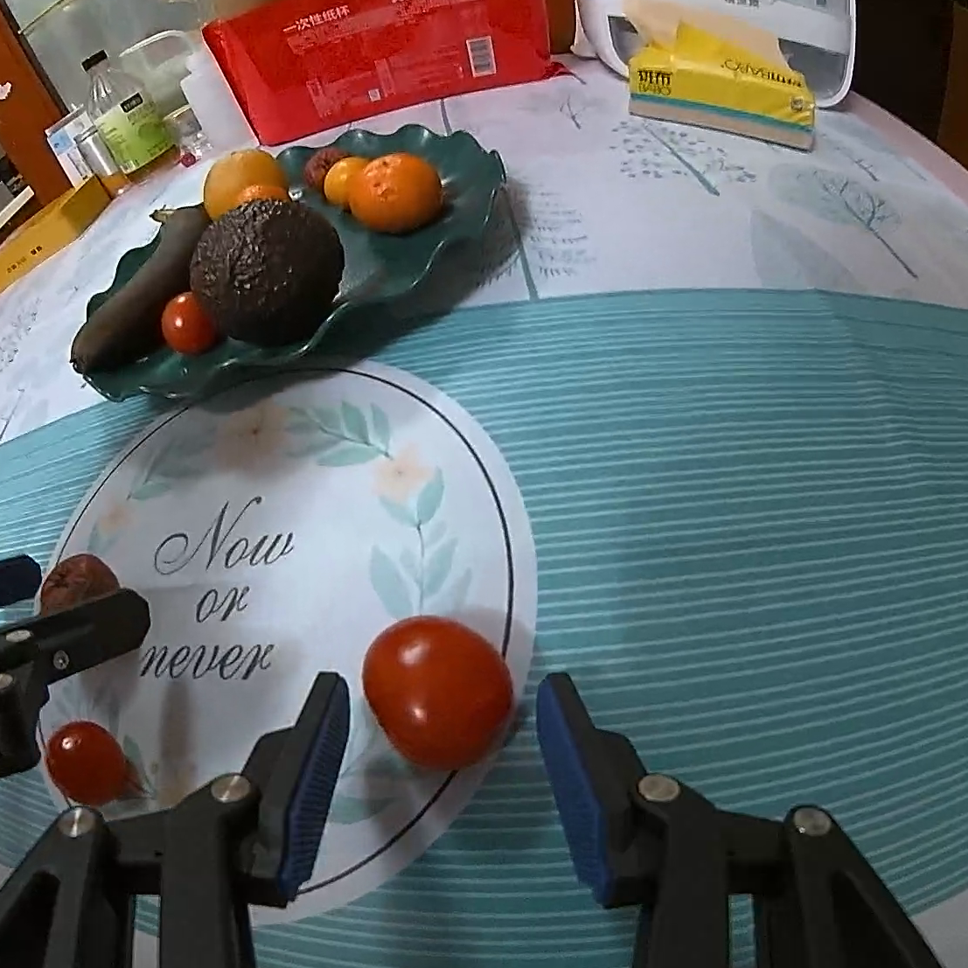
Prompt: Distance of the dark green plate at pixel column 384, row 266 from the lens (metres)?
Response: 0.214 m

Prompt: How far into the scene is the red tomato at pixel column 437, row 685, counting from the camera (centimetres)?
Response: 11.0 cm

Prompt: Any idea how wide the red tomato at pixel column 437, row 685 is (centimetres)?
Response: 3.1 cm

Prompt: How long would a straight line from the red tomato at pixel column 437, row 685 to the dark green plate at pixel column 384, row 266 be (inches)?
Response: 7.4 in

